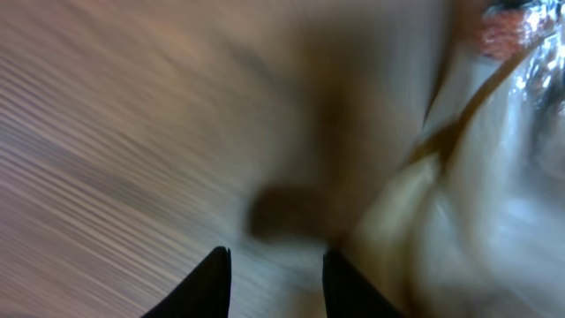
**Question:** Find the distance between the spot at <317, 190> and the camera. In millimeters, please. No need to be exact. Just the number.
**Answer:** 107

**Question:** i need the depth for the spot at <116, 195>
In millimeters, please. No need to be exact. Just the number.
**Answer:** 129

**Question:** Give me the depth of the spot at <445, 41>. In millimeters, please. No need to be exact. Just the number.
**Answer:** 90

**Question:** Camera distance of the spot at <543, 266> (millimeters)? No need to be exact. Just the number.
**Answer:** 94

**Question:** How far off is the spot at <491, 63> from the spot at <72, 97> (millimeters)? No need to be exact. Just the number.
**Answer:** 161

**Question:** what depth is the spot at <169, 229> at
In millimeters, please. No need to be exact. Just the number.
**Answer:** 125

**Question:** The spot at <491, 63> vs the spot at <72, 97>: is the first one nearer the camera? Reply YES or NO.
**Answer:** YES.

